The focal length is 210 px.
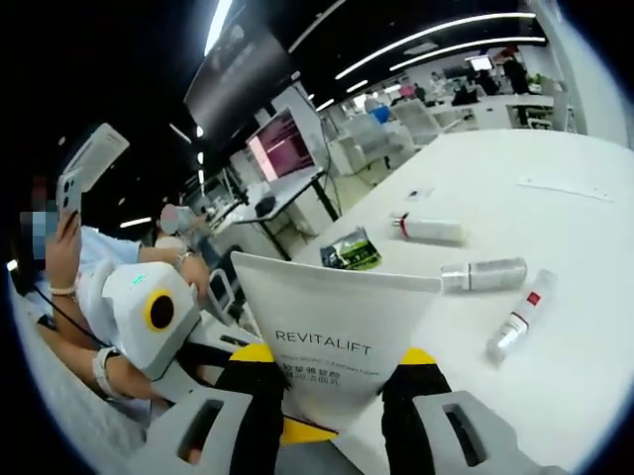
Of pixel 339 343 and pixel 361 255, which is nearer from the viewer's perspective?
pixel 339 343

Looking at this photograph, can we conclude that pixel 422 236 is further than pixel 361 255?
No

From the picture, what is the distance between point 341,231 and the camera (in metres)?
0.535

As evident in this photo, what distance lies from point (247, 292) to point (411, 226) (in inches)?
13.42

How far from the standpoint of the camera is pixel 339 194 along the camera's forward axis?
2.984 meters

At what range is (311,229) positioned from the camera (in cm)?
204.4

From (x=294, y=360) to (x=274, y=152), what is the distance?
2.556 ft

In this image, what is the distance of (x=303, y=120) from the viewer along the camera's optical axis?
57.6cm

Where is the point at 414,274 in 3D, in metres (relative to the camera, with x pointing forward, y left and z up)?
(0.304, -0.130, -0.041)

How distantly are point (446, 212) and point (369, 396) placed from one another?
15.79 inches

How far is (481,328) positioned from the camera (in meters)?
0.181

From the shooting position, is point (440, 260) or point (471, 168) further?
point (471, 168)

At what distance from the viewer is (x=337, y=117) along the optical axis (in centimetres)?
448.5

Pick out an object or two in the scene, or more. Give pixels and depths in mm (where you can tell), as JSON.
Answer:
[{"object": "phone", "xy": [71, 193]}, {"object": "monitor", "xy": [282, 148], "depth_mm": 668}, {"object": "red-banded tube", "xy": [428, 229], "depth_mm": 329}, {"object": "white REVITALIFT tube", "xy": [332, 327], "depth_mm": 59}]

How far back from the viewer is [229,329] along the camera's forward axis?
0.481 ft

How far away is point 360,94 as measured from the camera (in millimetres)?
4115

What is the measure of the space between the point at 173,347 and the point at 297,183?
0.599 metres

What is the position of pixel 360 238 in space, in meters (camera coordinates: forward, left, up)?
(0.455, -0.066, 0.020)
